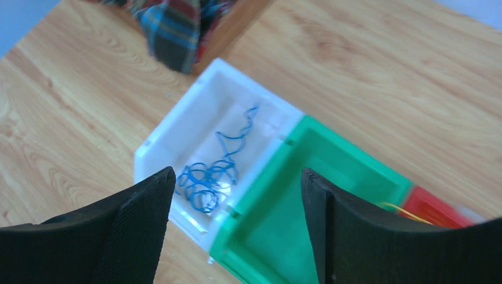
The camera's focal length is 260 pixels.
Given the gripper's current pointing direction, how far ahead of the fingertips is the green bin at (295, 201) in mm? A rough figure will do.
=> roughly 65 millimetres
Tell me the sideways offset of the green bin at (295, 201) relative to the end effector. (in mm) A rough figure will do.
=> right: 64 millimetres
Sideways distance, fingertips to the white bin at (171, 127) in mm? A rough figure will do.
=> left: 79 millimetres
